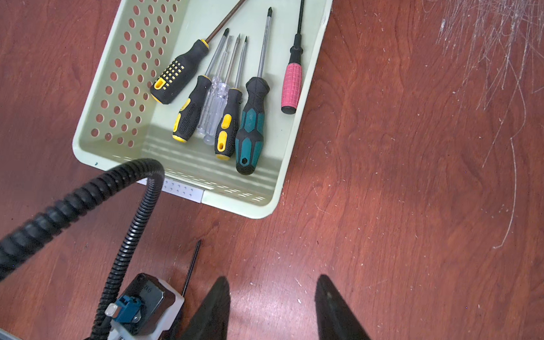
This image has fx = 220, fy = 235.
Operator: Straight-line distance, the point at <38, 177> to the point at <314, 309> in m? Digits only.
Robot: 0.407
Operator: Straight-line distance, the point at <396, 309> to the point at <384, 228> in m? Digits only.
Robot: 0.080
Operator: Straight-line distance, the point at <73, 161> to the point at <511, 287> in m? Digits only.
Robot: 0.548
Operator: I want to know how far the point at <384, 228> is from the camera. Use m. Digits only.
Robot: 0.246
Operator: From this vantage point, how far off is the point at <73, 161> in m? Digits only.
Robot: 0.313
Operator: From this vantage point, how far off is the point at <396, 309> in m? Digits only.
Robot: 0.236
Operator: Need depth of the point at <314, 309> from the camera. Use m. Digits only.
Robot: 0.247
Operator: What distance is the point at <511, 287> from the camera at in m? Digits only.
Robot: 0.223
